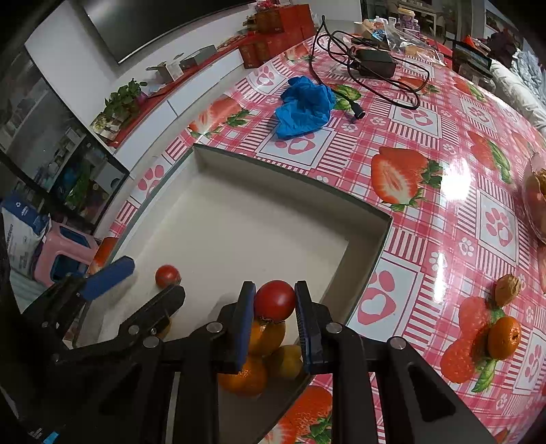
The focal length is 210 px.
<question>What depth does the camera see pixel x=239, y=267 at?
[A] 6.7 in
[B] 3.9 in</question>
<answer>A</answer>
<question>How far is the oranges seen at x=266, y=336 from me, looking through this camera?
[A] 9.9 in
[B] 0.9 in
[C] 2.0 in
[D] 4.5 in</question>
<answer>D</answer>
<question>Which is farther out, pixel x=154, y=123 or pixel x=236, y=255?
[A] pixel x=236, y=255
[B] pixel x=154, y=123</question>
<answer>B</answer>
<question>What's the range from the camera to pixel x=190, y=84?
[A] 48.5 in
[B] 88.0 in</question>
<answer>A</answer>
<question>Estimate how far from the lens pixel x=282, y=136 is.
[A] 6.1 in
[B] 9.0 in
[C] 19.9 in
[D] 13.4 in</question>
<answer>B</answer>
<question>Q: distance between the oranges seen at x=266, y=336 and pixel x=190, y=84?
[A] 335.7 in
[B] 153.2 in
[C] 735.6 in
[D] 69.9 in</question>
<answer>D</answer>
